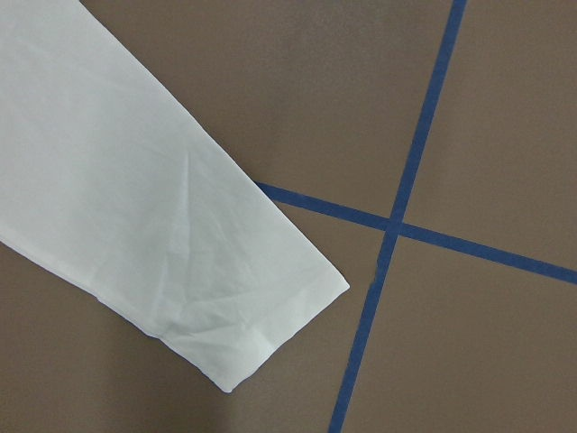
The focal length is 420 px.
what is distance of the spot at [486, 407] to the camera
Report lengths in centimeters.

32.4 centimeters

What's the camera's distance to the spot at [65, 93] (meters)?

0.303 meters

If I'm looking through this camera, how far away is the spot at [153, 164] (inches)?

12.1 inches

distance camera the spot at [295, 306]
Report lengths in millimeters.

315 millimeters

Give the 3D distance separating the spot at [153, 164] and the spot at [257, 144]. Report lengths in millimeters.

78 millimeters

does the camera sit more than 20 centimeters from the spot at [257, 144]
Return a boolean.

true

